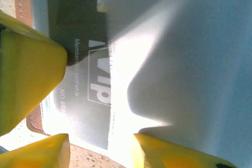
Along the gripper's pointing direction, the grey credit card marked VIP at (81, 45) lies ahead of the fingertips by 2.0 centimeters.
